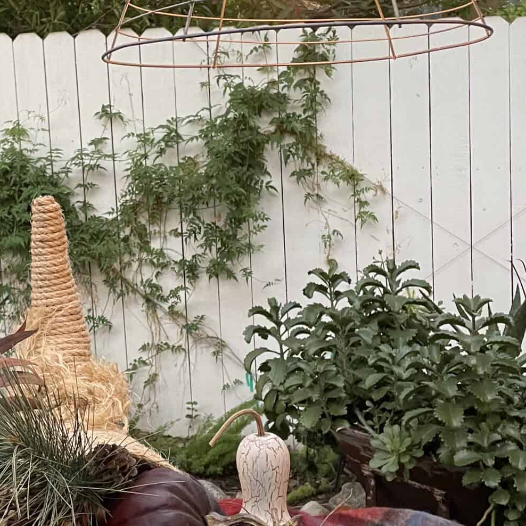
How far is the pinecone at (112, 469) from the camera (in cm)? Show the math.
Edges: (114, 444), (114, 494)
Real size ≈ 5.3 cm
Size in pixels = 494 - 444 = 50 px
Focal length ≈ 990 px
Distance from the camera = focal length × real size / size in pixels = 990 × 5.3 / 50 = 104.9 cm
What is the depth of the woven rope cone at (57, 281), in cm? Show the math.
Edges: (52, 196), (42, 359)
Real size ≈ 27.4 cm
Size in pixels = √((52 - 42)² + (359 - 196)²) = 163 px
Distance from the camera = focal length × real size / size in pixels = 990 × 27.4 / 163 = 166.4 cm
